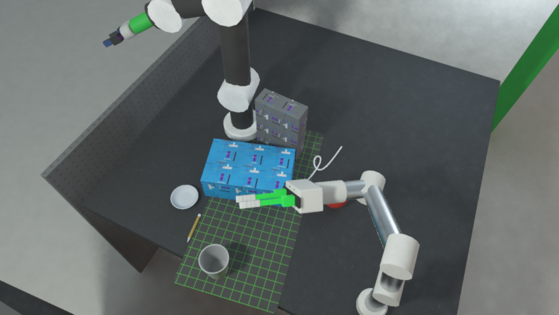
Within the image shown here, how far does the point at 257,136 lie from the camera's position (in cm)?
120.9

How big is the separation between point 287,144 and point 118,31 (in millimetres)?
627

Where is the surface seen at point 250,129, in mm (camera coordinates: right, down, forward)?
(-99, -97, 1229)

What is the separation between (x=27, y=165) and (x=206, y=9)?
1723 mm

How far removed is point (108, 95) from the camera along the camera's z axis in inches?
90.69

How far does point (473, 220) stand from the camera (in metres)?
1.09

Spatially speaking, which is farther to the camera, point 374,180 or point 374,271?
point 374,271

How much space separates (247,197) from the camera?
0.81 metres

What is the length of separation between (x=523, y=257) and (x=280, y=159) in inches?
55.85

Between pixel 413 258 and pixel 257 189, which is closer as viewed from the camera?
pixel 413 258

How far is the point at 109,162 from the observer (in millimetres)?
1185

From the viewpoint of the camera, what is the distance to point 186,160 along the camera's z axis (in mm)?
1196

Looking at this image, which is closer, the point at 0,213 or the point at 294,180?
the point at 294,180

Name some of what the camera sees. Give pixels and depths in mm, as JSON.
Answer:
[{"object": "cup", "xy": [214, 260], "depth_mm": 1000}, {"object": "bowl", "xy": [184, 197], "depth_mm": 1114}, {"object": "box", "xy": [246, 169], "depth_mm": 1068}]

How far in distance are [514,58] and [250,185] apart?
1.10 m

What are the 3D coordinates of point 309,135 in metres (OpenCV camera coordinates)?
(0.106, -0.075, 1.260)

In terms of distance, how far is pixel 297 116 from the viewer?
3.380 ft

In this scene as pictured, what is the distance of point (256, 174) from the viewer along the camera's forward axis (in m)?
1.06
